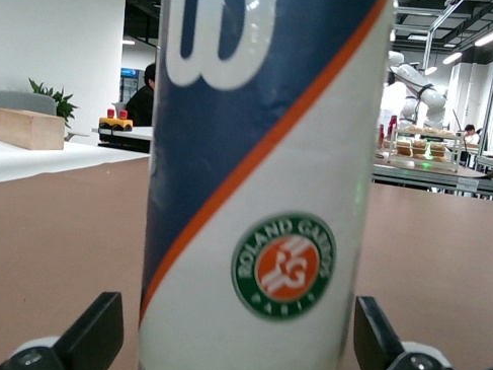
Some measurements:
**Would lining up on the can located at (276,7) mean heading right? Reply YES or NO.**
YES

